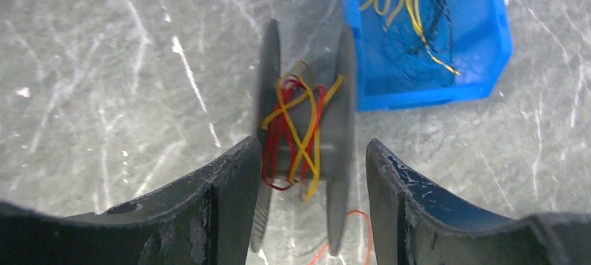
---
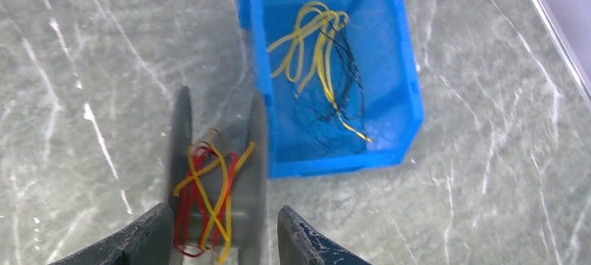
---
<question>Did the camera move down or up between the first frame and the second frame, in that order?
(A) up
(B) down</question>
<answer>(A) up</answer>
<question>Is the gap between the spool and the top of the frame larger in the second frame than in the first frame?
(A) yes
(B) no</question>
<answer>(A) yes</answer>
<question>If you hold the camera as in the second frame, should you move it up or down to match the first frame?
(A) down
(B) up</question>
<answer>(A) down</answer>
